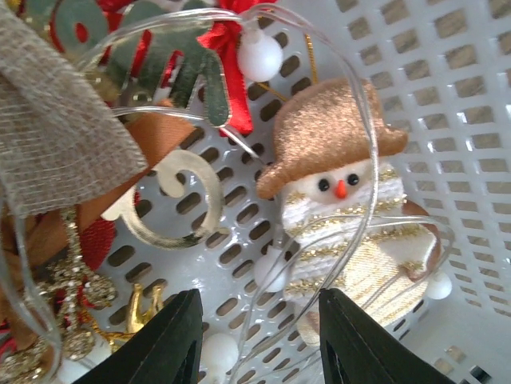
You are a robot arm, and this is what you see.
The correct sideways move for the gripper to avoid the white basket @ (437, 63) is to the left.
Of the snowman ornament @ (320, 171) and the small white bead @ (259, 52), the object located closer to the end-effector's fingertips is the snowman ornament.
The way the snowman ornament @ (320, 171) must go, vertically in the frame, to land at the white basket @ (437, 63) is up.
